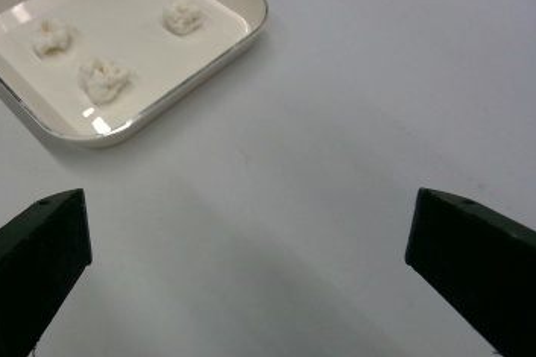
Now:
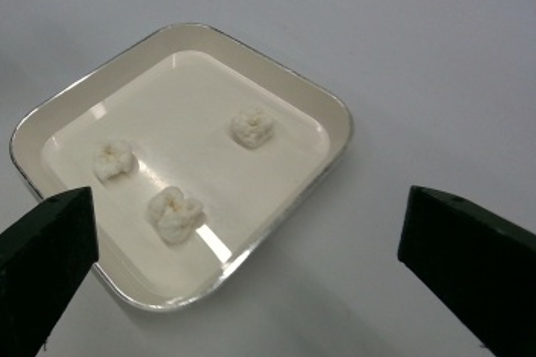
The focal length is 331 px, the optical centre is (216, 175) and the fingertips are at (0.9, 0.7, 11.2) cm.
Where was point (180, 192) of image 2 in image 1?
[109, 60]
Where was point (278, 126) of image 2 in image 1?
[206, 18]
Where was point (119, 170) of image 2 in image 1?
[55, 44]
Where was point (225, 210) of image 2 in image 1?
[150, 80]
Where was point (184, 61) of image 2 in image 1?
out of view
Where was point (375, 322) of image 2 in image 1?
[267, 164]
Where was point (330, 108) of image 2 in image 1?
[251, 2]
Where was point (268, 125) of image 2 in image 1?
[194, 12]
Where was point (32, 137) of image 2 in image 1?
out of view
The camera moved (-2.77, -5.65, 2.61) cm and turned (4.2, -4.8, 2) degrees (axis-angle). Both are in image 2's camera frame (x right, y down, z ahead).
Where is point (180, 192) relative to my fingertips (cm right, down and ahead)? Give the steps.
Match in image 1: (109, 60)
Lens distortion: small
With the camera's turn undone = (109, 60) rotated by (-4.2, 4.8, -2) degrees = (138, 92)
Disparity in y = 92 - 192 = -100 px
Pixels from centre = 92 - 175 = -83 px
Depth = (focal length * move down - pixels from centre * move ahead) / disparity = (331 * (-5.65) - (-83) * 2.61) / (-100) = (-1870.15 - (-216.63)) / (-100) = -1653.52 / (-100) = 16.5 cm
Right of the camera = (x - centre x) * depth / focal length = (180 - 216) * 16.5 / 331 = -1.8 cm
Down from the camera = (y - centre y) * depth / focal length = (192 - 175) * 16.5 / 331 = 0.8 cm
Offset = (right, down, depth) - fingertips = (-1.8, 0.8, 16.5) - (0.9, 0.7, 11.2) = (-2.7, 0.1, 5.3) cm
Between the fingers? no
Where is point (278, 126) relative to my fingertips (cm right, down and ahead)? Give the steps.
Match in image 1: (206, 18)
Lens distortion: small
With the camera's turn undone = (206, 18) rotated by (-4.2, 4.8, -2) degrees = (229, 47)
Disparity in y = 47 - 126 = -79 px
Pixels from centre = 47 - 175 = -128 px
Depth = (focal length * move down - pixels from centre * move ahead) / disparity = (331 * (-5.65) - (-128) * 2.61) / (-79) = (-1870.15 - (-334.08)) / (-79) = -1536.07 / (-79) = 19.4 cm
Right of the camera = (x - centre x) * depth / focal length = (278 - 216) * 19.4 / 331 = 3.6 cm
Down from the camera = (y - centre y) * depth / focal length = (126 - 175) * 19.4 / 331 = -2.9 cm
Offset = (right, down, depth) - fingertips = (3.6, -2.9, 19.4) - (0.9, 0.7, 11.2) = (2.7, -3.6, 8.2) cm
Between the fingers? no
